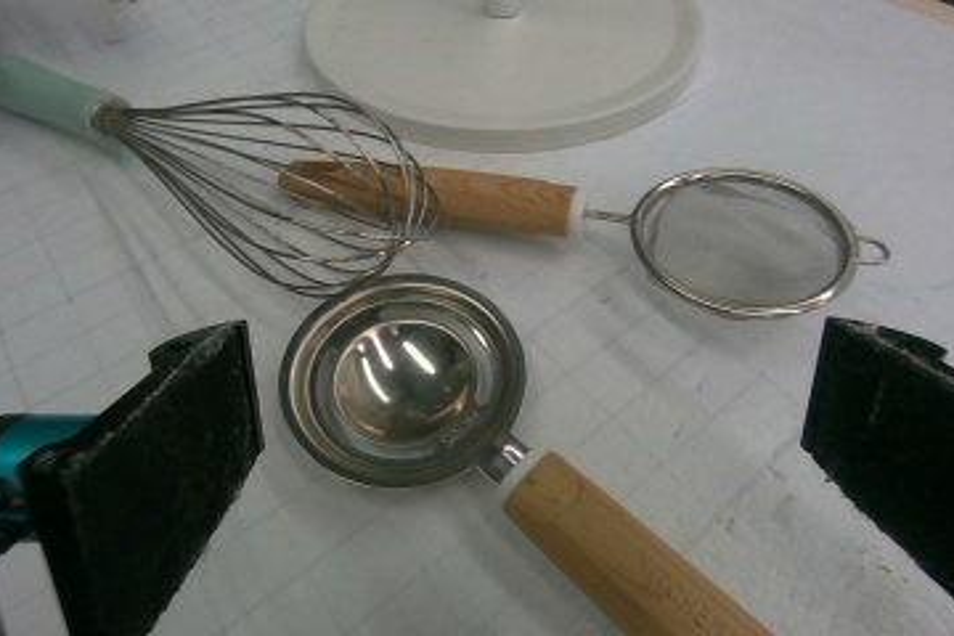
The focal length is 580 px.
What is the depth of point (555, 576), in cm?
14.6
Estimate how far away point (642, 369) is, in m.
0.180
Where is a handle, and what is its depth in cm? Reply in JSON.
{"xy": [650, 589], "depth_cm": 12.7}
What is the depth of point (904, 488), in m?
0.074
